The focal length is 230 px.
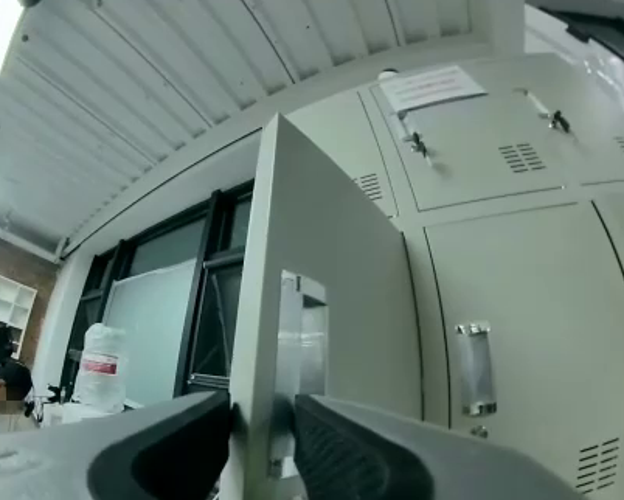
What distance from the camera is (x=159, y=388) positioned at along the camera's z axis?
127.0cm

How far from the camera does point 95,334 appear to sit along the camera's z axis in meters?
0.871

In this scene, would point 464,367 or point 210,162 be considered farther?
point 210,162

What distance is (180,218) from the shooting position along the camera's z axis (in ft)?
6.905

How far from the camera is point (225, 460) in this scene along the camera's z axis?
0.270ft

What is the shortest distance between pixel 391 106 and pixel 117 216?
286.6cm

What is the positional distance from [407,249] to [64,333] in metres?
3.992

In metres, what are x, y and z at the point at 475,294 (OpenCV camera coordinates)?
(0.215, 0.052, 0.283)

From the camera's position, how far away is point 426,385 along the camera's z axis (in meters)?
0.254

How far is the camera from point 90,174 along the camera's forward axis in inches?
72.02

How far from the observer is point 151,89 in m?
1.325

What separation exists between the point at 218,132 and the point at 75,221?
2876 millimetres

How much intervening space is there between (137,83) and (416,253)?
81.87 inches

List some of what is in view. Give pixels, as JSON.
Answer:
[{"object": "door", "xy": [334, 252]}]

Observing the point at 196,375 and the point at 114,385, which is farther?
the point at 196,375

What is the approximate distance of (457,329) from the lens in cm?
27.2

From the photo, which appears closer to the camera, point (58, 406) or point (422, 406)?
point (422, 406)

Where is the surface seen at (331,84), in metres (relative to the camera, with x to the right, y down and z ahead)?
(0.159, -1.060, 1.393)
